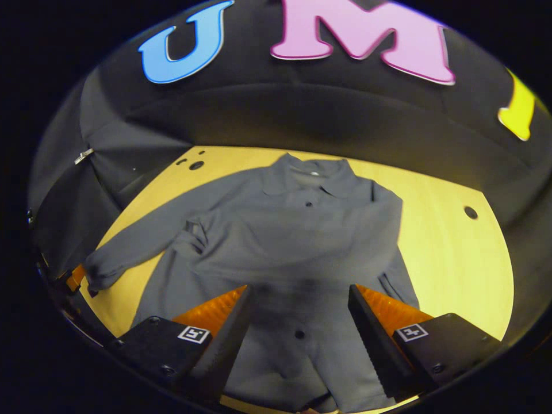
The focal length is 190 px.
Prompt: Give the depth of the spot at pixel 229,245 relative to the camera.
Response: 29.7 centimeters or so.

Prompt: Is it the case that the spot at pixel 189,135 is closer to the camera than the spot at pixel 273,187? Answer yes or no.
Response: no

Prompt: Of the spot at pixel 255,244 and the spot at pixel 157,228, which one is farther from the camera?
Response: The spot at pixel 157,228 lies farther out.

